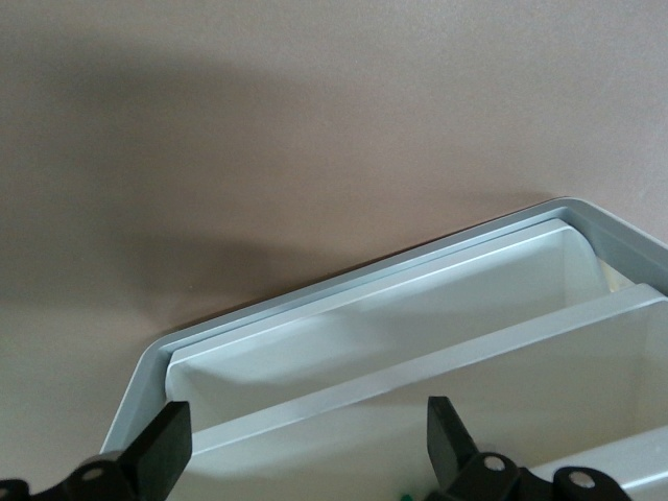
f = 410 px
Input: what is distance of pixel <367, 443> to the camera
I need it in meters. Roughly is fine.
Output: Around 0.19 m
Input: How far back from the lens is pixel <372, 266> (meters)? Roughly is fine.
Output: Around 0.25 m
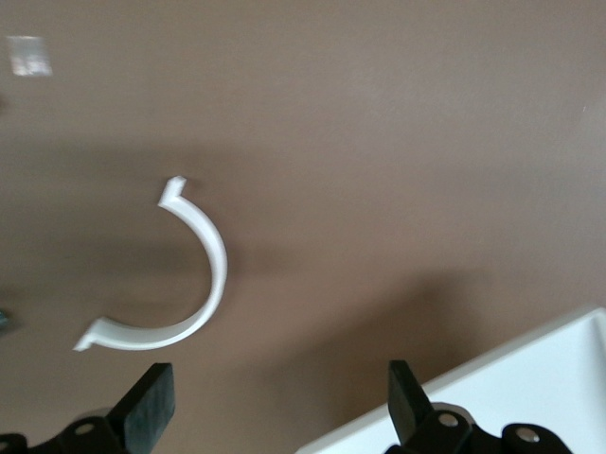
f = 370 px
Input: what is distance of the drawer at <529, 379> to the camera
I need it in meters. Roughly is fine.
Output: Around 0.27 m
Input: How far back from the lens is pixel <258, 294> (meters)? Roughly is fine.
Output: Around 0.38 m
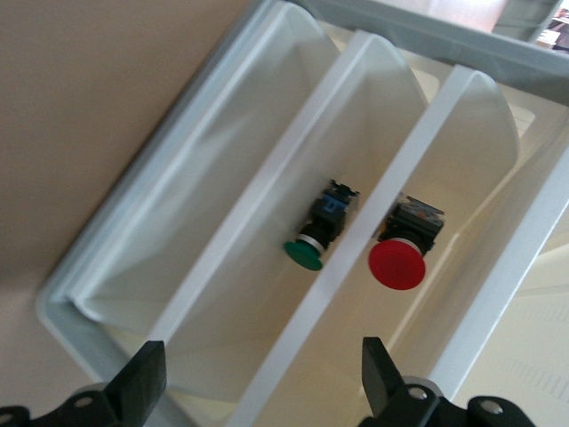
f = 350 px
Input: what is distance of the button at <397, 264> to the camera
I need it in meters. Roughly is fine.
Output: Around 0.24 m
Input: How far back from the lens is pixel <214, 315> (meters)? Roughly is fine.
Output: Around 0.23 m
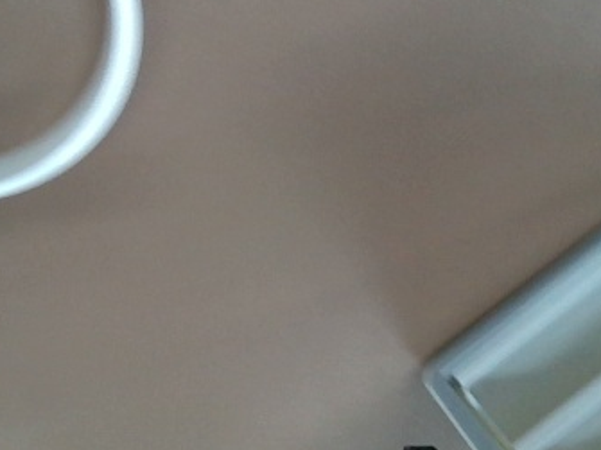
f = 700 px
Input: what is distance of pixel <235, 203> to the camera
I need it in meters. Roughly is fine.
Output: Around 0.37 m
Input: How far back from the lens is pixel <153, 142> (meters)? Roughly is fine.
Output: Around 0.34 m
